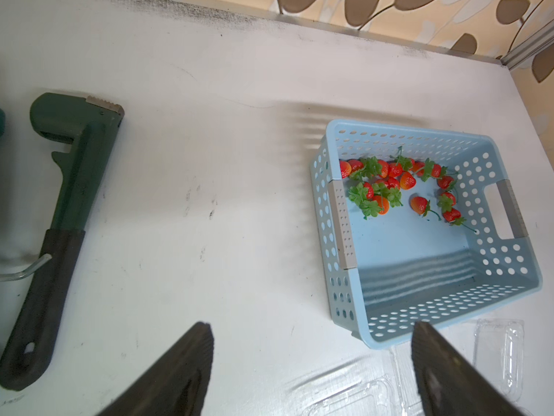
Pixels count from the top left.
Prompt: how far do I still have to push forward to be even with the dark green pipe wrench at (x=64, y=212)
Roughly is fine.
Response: About 5 inches.

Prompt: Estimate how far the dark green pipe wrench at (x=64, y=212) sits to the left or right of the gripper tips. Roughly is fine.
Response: Left by 8 inches.

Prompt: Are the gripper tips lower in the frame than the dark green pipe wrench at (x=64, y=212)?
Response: Yes.

